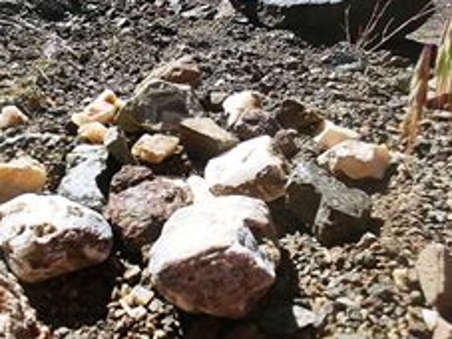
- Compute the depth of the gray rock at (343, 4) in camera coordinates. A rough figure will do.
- It's roughly 1.00 metres from the lens.
